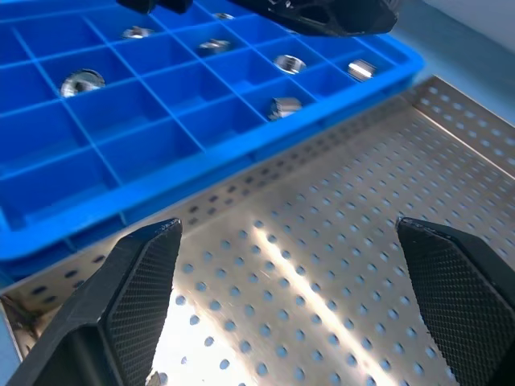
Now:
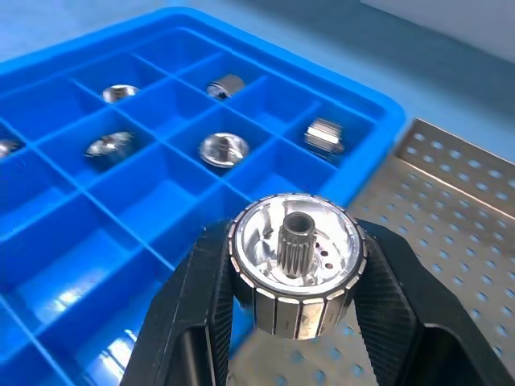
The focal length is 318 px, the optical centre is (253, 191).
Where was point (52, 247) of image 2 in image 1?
[174, 91]
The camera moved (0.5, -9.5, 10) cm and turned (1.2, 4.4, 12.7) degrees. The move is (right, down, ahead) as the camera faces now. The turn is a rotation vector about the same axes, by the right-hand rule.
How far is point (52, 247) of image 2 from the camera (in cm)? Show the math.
Match in image 1: (174, 91)
Lens distortion: small
With the camera's turn undone = (174, 91) rotated by (-1.2, -4.4, -12.7) degrees = (128, 119)
Parallax in y = 119 − 247 = -128 px
Pixels from centre = 119 − 191 = -72 px
Depth = (focal length × move down − pixels from centre × move ahead) / parallax = (318 × (-9.5) − (-72) × 10) / (-128) = (-3021 − (-720)) / (-128) = -2301 / (-128) = 18.0 cm
